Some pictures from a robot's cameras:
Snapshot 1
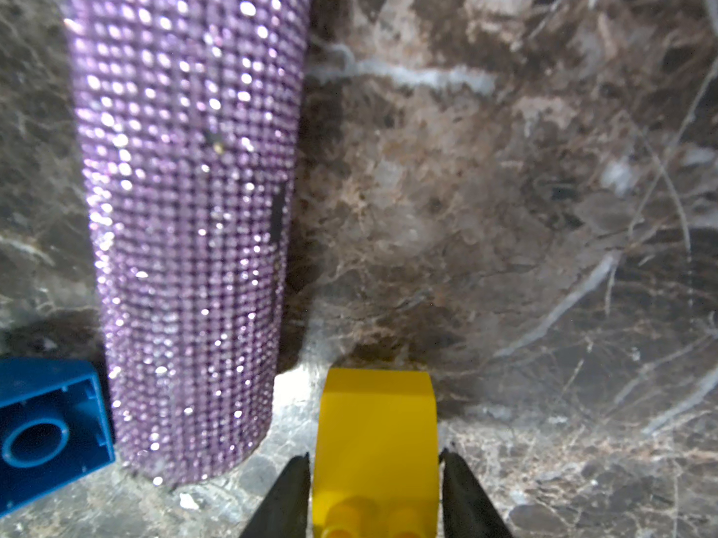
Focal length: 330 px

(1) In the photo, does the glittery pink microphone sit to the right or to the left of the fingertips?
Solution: Left.
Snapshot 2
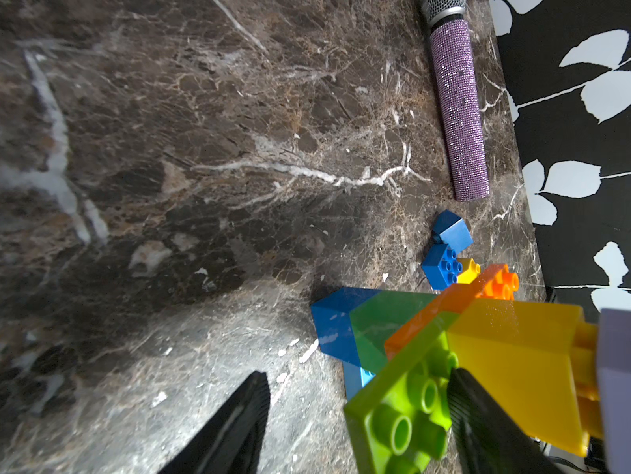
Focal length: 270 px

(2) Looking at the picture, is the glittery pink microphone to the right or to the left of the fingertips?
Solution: Right.
